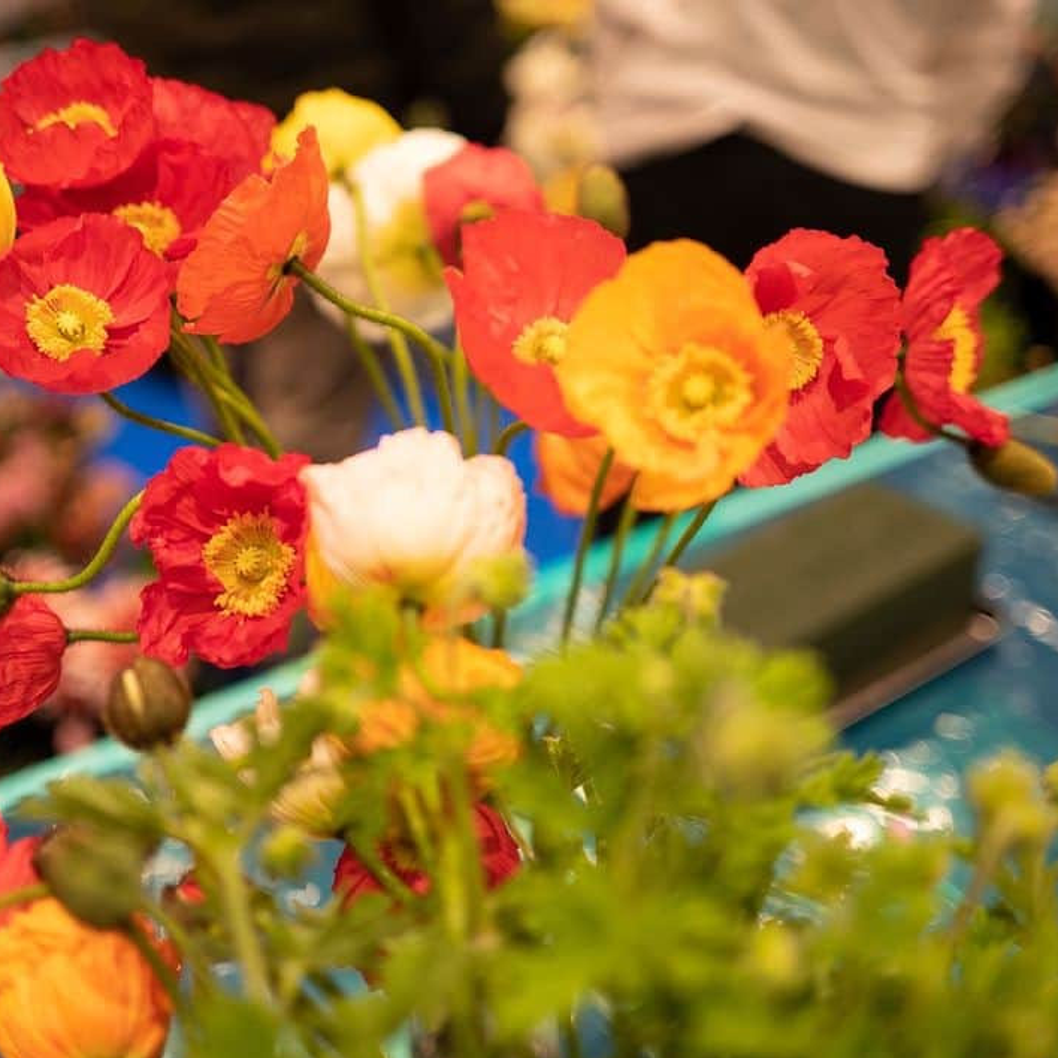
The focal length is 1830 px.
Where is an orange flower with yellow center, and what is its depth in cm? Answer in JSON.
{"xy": [676, 372], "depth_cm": 55.3}
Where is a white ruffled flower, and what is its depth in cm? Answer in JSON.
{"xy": [411, 519], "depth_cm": 55.5}
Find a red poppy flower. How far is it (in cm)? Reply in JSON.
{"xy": [825, 344], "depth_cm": 61.2}
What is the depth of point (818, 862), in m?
0.477
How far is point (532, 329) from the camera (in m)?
0.609
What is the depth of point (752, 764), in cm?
43.9
